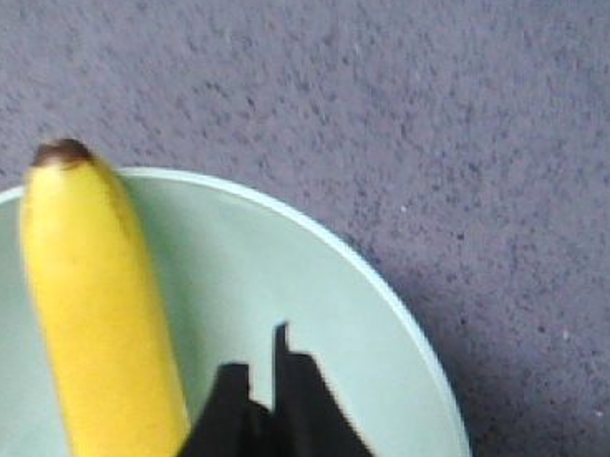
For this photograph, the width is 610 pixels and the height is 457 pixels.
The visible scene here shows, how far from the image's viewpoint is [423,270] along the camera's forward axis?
0.353m

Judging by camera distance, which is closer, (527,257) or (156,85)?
(527,257)

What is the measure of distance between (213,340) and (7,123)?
0.161m

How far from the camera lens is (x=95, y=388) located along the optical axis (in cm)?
24.7

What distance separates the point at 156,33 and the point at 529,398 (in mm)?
243

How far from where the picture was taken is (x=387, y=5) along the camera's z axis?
1.356ft

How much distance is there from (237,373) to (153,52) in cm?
31.8

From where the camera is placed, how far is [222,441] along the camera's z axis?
90 mm

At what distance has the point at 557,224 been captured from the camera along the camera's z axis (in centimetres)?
36.2

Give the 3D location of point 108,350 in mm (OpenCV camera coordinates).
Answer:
(-60, 37, 246)

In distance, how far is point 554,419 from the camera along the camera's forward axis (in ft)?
1.072

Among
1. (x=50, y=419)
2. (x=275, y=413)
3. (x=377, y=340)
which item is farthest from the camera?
(x=50, y=419)

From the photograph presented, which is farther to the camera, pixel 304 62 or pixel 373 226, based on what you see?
pixel 304 62

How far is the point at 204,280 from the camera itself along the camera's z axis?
0.295 meters

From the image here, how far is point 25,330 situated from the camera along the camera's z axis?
0.968ft

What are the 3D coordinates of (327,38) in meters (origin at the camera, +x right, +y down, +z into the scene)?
(0.011, -0.094, 0.405)

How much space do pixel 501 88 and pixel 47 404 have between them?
247 millimetres

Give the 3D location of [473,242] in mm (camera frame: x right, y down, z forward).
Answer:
(72, 6, 358)

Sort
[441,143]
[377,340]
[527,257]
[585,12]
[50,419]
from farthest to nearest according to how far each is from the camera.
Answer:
1. [585,12]
2. [441,143]
3. [527,257]
4. [50,419]
5. [377,340]

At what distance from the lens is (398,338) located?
0.241 m

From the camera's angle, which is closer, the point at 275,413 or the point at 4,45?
the point at 275,413

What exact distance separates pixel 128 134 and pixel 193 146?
0.032 m

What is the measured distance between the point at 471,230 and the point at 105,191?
18.1cm
